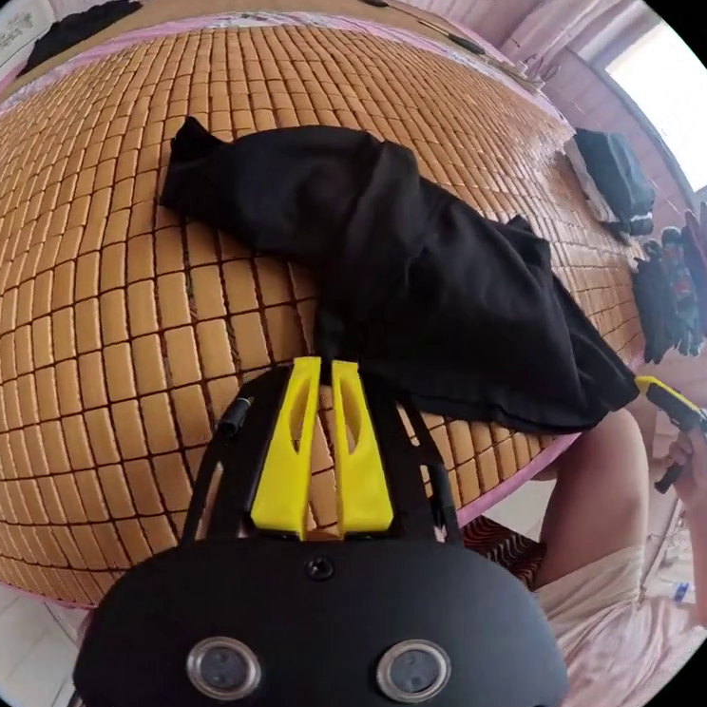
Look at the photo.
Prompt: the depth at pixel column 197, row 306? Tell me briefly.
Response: Close to 15.8 cm.

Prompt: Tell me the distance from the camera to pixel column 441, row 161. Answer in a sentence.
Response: The camera is 27.6 cm from pixel column 441, row 161.

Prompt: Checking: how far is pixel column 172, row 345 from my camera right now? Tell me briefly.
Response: 14.9 cm, roughly.

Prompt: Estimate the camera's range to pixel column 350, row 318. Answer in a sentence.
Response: Pixel column 350, row 318 sits about 18.1 cm away.

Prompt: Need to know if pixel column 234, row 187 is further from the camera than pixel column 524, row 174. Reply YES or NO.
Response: NO

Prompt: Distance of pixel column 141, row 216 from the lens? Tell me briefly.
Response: About 15.1 cm from the camera.

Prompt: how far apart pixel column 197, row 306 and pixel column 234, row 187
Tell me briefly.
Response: approx 8.7 cm

